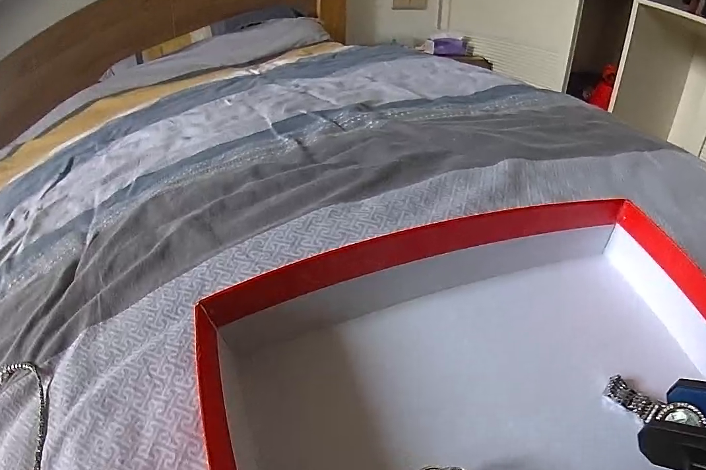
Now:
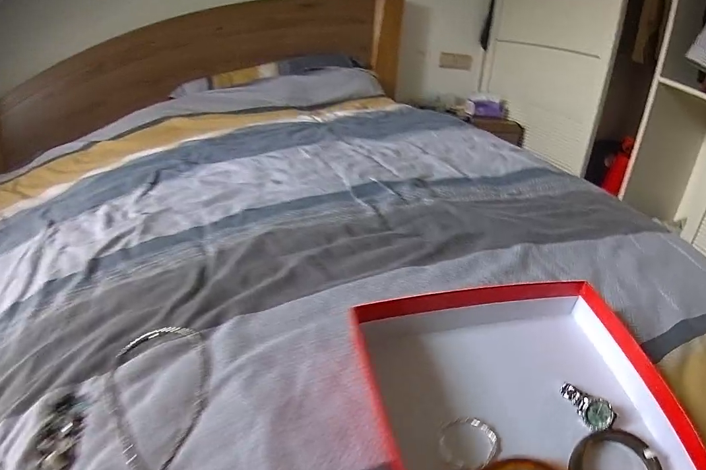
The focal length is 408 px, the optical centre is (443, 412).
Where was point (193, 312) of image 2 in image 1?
[44, 331]
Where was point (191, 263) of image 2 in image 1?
[65, 259]
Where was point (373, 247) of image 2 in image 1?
[287, 187]
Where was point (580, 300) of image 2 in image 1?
[618, 229]
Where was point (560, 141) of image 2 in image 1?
[533, 73]
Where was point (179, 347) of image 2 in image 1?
[23, 391]
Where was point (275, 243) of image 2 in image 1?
[158, 209]
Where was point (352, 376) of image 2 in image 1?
hidden
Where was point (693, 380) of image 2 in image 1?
out of view
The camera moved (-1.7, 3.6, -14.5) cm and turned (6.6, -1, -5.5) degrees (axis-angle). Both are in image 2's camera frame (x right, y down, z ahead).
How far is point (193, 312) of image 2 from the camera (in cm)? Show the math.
Same point in image 1: (44, 331)
Lens distortion: too large to triangulate
Estimated depth ≈ 31.8 cm
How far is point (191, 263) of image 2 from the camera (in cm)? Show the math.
Same point in image 1: (65, 259)
Lens distortion: too large to triangulate
Estimated depth ≈ 37.4 cm
